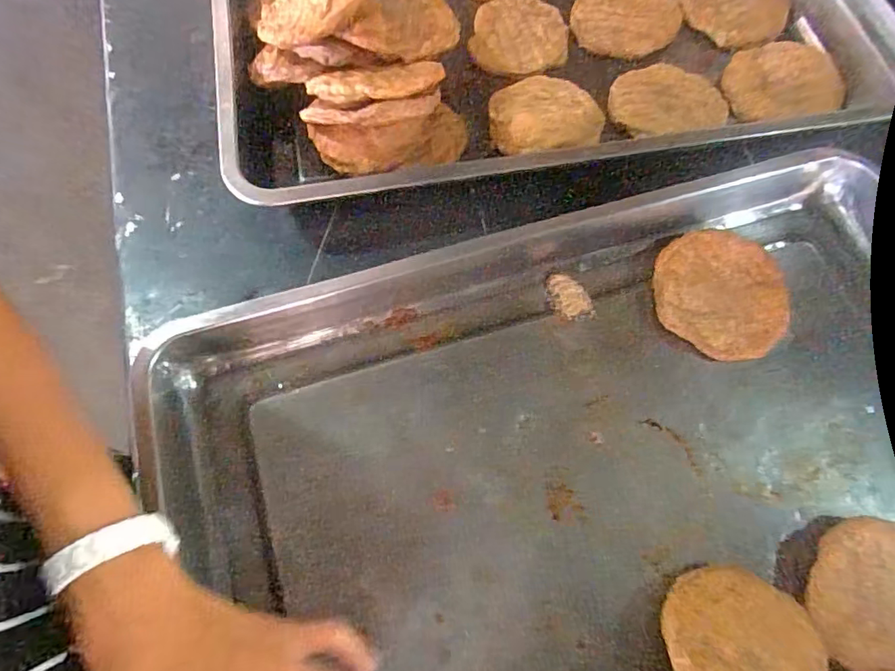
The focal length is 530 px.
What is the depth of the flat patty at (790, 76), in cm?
49.8
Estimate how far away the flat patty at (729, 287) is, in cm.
42.0
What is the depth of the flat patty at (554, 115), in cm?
47.0
